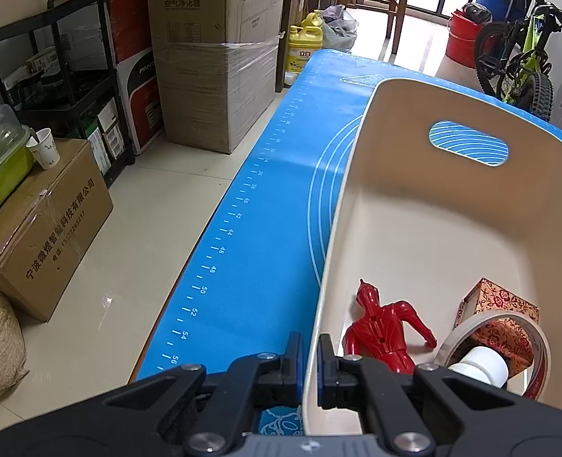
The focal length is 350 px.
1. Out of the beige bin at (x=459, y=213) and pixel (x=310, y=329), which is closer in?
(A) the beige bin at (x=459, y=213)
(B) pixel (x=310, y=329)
B
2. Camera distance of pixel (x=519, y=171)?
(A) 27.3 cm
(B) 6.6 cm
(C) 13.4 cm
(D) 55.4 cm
A
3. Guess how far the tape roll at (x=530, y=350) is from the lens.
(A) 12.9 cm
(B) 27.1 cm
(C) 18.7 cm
C
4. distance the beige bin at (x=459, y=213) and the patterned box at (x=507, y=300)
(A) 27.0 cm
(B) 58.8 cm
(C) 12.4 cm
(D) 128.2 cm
C
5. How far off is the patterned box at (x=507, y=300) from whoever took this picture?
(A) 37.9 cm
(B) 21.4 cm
B
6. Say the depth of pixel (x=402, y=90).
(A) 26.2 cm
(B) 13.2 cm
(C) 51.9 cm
A
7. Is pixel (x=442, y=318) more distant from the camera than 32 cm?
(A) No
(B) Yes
A
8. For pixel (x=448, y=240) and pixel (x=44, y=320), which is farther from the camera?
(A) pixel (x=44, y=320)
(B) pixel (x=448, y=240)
A
